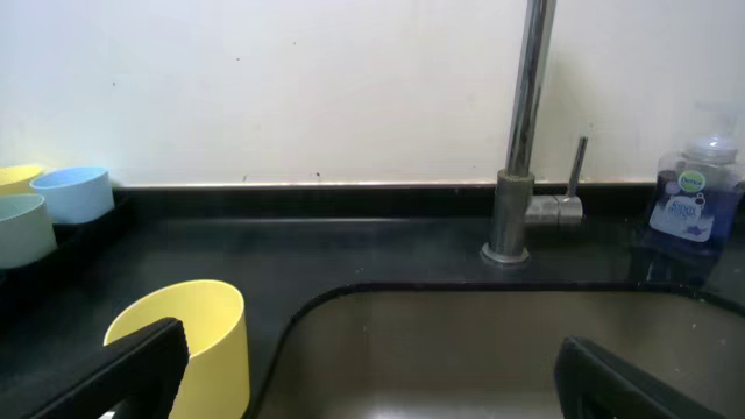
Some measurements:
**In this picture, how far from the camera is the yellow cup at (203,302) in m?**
approx. 0.261 metres

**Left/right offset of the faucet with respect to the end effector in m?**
right 0.143 metres

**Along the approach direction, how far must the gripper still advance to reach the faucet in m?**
approx. 0.268 metres

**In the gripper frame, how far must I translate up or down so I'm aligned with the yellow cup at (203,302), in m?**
down 0.101 metres

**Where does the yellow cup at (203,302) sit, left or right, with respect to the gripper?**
left

